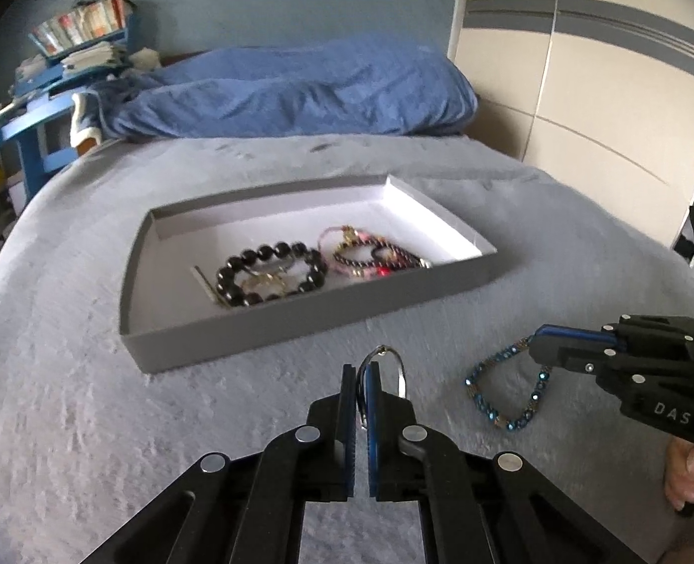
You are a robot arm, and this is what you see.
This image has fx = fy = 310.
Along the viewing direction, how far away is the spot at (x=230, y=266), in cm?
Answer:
That's 23.1 cm.
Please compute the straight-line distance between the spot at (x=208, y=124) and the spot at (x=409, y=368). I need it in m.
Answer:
Estimated: 0.911 m.
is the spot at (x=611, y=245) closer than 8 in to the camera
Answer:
no
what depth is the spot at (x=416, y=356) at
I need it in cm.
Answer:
I'd say 19.2 cm.
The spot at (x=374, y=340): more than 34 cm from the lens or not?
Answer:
no
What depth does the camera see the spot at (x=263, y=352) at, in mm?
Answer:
Estimated at 186 mm.
